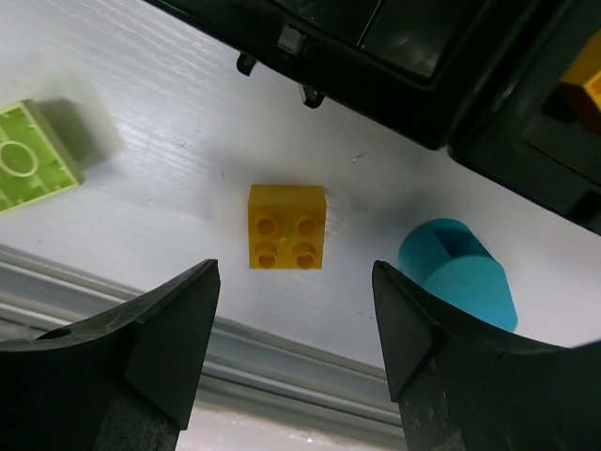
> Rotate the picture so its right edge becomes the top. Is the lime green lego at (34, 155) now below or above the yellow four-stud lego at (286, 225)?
Below.
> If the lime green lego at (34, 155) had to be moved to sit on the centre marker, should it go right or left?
Right.
